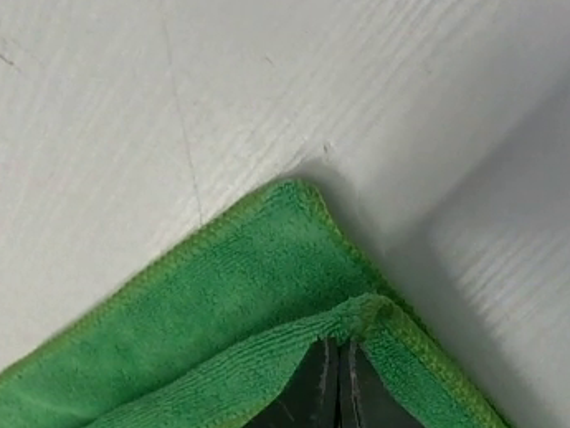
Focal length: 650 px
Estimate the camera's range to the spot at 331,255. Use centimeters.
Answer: Close to 17.7 cm.
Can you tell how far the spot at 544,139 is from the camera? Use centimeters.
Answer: 14.6 cm, roughly.
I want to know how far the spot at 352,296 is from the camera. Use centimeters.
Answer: The camera is 17.8 cm from the spot at 352,296.
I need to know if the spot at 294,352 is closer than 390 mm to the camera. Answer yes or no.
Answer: Yes
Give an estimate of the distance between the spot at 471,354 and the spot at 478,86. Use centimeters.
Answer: Around 7.4 cm.
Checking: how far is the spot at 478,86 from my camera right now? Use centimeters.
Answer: It's 14.7 cm away.
